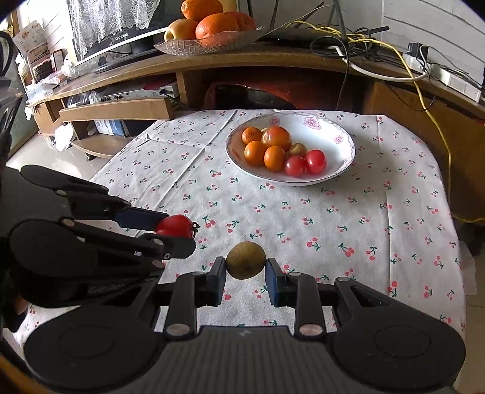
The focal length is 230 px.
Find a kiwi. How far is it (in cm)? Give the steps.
Pixel: (246, 259)
Edges: (233, 247), (257, 274)
Span in pixels = √((257 - 233)² + (274 - 247)²) = 36 px
Actual span ≈ 2.3 cm
Distance from the camera = focal length · actual span / span in pixels = 230 · 2.3 / 36 = 14.7 cm
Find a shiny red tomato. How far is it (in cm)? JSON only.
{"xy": [177, 225], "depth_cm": 18.2}
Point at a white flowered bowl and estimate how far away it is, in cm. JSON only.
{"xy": [315, 131], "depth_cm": 34.0}
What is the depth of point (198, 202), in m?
0.286
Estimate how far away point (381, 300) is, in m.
0.066
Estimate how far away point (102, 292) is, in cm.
8.5
